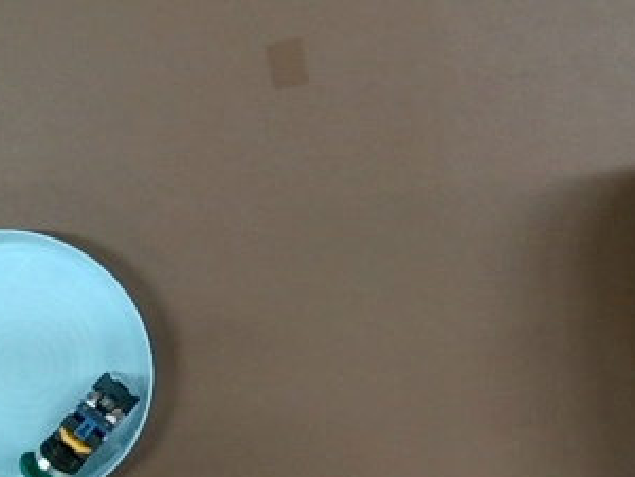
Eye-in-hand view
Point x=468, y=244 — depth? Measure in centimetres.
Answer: 54.3 centimetres
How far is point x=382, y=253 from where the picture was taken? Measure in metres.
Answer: 0.547 metres
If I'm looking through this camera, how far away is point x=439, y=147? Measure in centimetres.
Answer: 54.0 centimetres
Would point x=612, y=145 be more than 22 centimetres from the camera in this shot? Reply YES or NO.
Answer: YES
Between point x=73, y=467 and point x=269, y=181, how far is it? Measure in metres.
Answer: 0.224 metres
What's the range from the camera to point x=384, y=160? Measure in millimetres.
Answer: 543 millimetres
